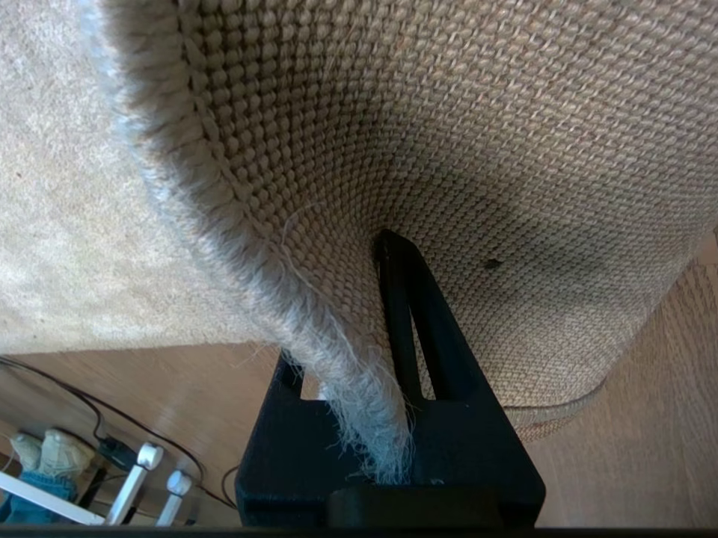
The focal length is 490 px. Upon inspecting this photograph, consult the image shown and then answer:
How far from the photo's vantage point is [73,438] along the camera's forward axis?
1.265m

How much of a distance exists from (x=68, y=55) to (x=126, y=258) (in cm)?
20.8

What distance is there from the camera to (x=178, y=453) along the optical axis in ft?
3.538

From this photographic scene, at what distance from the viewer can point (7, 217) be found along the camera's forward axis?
0.449 meters

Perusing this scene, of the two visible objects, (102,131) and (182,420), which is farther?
(182,420)

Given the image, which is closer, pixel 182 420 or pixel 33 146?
pixel 33 146

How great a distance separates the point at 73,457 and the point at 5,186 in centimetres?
112.7

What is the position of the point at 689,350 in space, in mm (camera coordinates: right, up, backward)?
(248, -62, -383)

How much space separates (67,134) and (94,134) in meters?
0.026

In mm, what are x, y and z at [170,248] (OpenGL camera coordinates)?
(-167, 18, -419)

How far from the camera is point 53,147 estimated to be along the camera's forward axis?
356 millimetres

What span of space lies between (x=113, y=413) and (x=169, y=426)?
158 mm

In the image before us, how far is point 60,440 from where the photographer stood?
124.5 centimetres

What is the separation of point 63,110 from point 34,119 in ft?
0.112

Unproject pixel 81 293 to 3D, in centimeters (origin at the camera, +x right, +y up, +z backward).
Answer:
(-31.9, -2.8, -53.6)

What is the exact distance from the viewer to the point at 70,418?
112.7cm

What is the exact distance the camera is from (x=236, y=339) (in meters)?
0.528

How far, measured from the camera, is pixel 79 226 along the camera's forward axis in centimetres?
42.9

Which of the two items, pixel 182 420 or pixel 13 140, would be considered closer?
pixel 13 140

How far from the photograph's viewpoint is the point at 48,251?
47.9 cm

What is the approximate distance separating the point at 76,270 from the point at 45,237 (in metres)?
0.049
